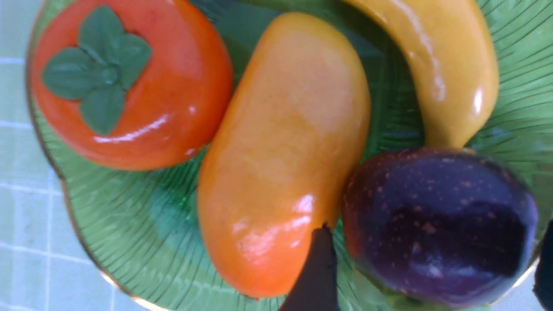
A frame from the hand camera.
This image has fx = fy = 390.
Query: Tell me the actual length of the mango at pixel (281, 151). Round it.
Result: roughly 10cm
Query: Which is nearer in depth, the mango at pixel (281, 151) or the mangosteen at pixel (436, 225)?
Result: the mangosteen
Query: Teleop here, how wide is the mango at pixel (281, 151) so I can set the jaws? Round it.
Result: roughly 5cm
